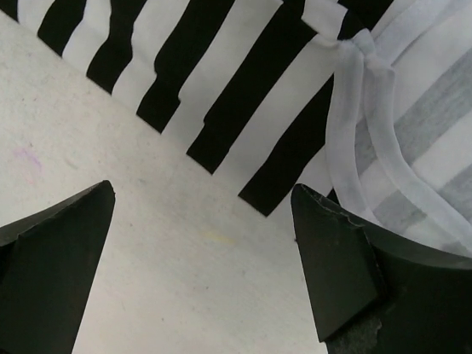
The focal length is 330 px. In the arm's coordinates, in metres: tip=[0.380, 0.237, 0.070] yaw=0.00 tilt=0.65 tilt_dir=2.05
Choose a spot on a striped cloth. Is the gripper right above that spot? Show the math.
Striped cloth: at (214, 38)
Going straight down, the gripper lands at: (234, 157)
Error right in the picture ≈ -0.011 m
Error up in the picture ≈ 0.065 m
Picture right, in the arm's axes = (cos(yaw), sin(yaw)) = (cos(0.00), sin(0.00)) = (1.000, 0.000)
Picture up, in the arm's axes = (-sin(yaw), cos(yaw)) = (0.000, 1.000)
Move = error right × picture right + error up × picture up = -0.011 × (1.000, 0.000) + 0.065 × (0.000, 1.000) = (-0.011, 0.065) m
Target = tip + move = (0.380, 0.237) + (-0.011, 0.065) = (0.369, 0.302) m
Distance to move = √((-0.011)² + 0.065²) = 0.066 m
Lined up (within 0.02 m)? 0.066 ≥ 0.02, so no
